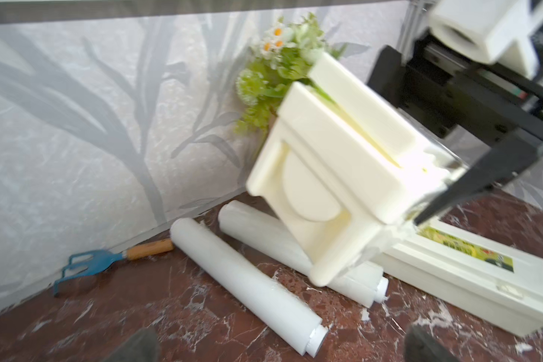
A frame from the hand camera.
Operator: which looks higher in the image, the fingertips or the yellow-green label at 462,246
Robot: The yellow-green label at 462,246
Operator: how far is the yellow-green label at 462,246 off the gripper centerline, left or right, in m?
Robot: Right: 0.309 metres
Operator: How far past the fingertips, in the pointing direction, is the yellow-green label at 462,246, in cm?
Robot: 27.7 centimetres
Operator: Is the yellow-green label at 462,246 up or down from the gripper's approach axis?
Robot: Down
